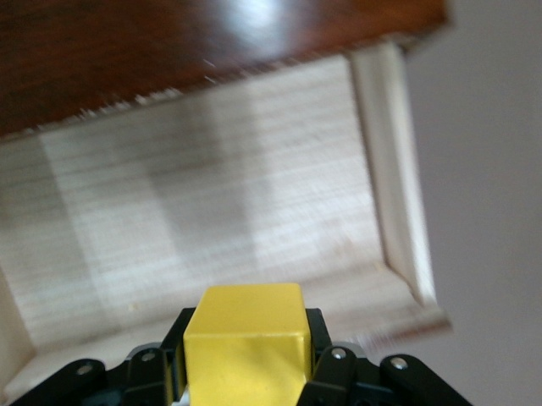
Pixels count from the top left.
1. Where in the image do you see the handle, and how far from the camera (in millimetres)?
I can't answer that: there isn't a handle in the photo.
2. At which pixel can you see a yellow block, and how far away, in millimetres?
x=246, y=342, 124mm
